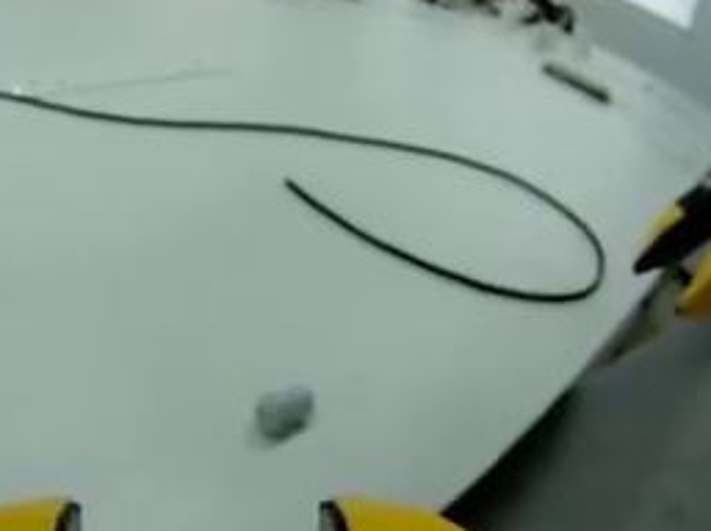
<question>Quick one: depth of the surface at (x=181, y=20)? Use centimetres. Roughly is fine.</question>
<answer>87</answer>
<question>The surface at (x=283, y=477) or the surface at (x=322, y=308): which one is nearer the camera?</question>
<answer>surface at (x=283, y=477)</answer>
<question>Ranking the surface at (x=1, y=37) and the surface at (x=278, y=405) by distance from the camera, which comes out farther?</question>
<answer>surface at (x=1, y=37)</answer>
<question>What's the z-distance of the surface at (x=632, y=380) from the camera? Use centimetres. Roughly is fine.</question>
<answer>35</answer>
<question>Quick one: depth of the surface at (x=186, y=194)? Use centimetres. Roughly is fine.</question>
<answer>47</answer>
<question>How far is it from the surface at (x=632, y=380) over to the surface at (x=278, y=405)? Use centimetres. Roughly is fine.</question>
<answer>23</answer>
<question>Distance of the surface at (x=181, y=20) relative to the surface at (x=1, y=37)? Use centimetres. Roughly is fine.</question>
<answer>30</answer>
